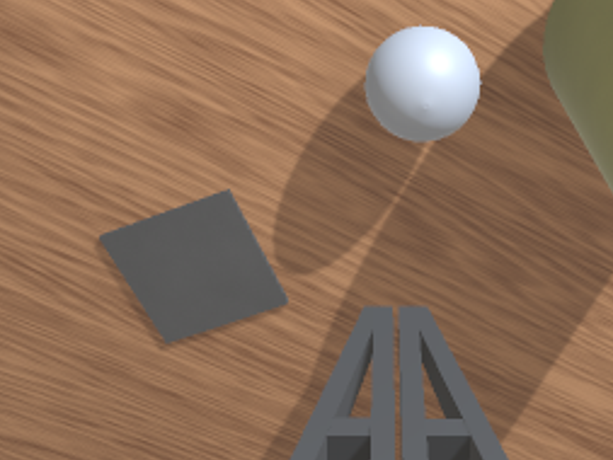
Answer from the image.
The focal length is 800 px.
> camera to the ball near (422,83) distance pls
9.9 inches
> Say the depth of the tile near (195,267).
13.3 inches
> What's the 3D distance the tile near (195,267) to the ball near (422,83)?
5.3 inches
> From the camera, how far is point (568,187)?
12.2 inches
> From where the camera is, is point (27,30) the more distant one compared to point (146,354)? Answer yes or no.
no
